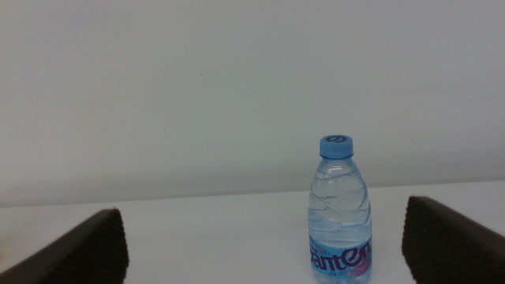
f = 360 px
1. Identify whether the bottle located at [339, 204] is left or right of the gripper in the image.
right
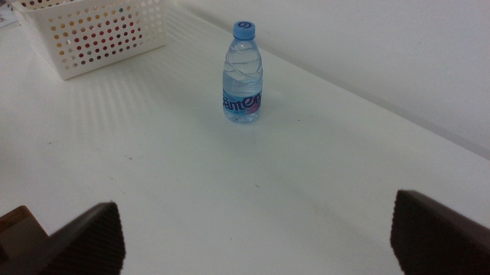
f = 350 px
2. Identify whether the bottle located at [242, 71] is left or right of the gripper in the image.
left
